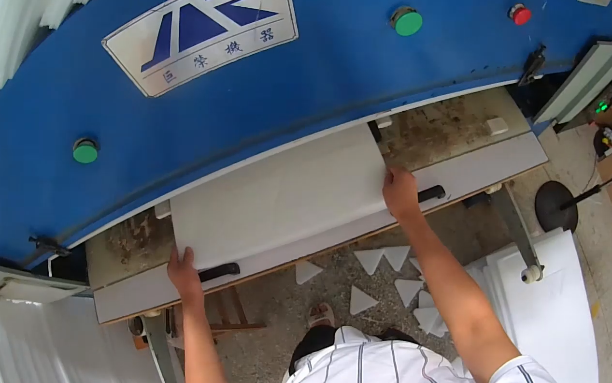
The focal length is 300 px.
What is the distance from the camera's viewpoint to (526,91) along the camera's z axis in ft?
2.347

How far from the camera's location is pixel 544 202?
1.382 m

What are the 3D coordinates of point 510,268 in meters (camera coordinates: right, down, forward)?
(0.882, 0.321, 1.035)

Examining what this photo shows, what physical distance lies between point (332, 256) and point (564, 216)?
1.501m

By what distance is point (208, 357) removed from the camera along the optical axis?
18.19 inches

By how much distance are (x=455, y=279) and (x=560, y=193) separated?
1642 millimetres

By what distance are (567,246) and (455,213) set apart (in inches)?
25.37

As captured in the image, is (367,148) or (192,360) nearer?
(192,360)

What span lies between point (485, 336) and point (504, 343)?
3.4cm

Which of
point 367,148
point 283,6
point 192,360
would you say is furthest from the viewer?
point 367,148

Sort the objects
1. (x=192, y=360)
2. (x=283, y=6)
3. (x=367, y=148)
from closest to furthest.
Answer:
(x=283, y=6) < (x=192, y=360) < (x=367, y=148)

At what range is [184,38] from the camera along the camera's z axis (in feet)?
0.877

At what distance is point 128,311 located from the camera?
673 millimetres

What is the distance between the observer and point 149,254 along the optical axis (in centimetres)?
70.8

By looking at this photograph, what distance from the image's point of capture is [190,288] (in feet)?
1.758

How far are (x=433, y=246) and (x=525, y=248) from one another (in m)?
0.392

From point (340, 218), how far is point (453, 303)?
1.000 feet

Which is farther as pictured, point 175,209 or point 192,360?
point 175,209

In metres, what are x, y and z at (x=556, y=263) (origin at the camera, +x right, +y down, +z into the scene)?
(1.144, 0.311, 0.970)

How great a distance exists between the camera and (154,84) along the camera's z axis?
308 millimetres

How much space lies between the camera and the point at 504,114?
683 mm

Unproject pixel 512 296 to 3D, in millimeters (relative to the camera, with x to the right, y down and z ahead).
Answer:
(894, 448, 1004)
